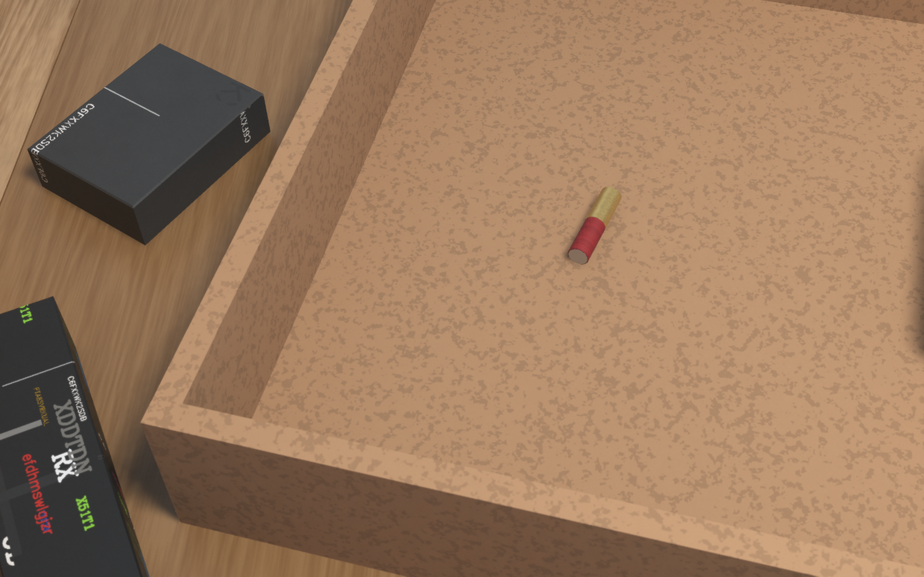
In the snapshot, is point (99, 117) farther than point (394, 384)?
Yes

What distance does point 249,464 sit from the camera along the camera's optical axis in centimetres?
46.0

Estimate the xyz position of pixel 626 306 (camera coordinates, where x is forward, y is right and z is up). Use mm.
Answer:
(578, 75, -8)

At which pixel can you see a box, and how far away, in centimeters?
[151,142], 61.5 centimeters

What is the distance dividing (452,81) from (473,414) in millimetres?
213

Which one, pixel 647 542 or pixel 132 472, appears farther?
pixel 132 472

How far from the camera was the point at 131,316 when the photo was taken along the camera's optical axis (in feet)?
1.913

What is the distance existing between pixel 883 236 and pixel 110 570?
381mm

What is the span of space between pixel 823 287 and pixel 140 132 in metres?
0.336

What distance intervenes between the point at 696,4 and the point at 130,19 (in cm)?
32.2

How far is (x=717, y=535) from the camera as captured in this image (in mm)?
425

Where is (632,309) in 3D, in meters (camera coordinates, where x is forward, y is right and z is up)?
(0.577, 0.078, -0.009)

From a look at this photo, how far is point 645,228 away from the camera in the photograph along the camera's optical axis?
0.607m

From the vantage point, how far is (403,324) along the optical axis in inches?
22.57

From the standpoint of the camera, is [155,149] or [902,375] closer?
[902,375]

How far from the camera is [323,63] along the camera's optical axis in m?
0.578

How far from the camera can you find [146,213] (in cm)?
59.9

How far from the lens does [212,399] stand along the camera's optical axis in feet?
1.614
